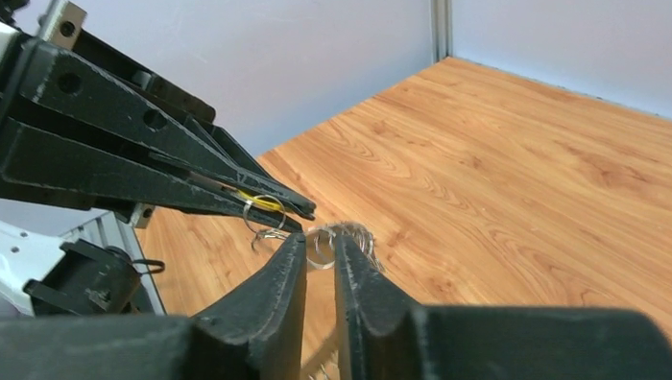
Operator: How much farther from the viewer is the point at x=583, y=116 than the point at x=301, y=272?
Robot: 52cm
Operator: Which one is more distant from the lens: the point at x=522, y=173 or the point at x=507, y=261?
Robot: the point at x=522, y=173
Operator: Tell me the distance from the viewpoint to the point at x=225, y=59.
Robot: 67cm
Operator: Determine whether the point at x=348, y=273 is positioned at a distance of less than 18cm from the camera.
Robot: yep
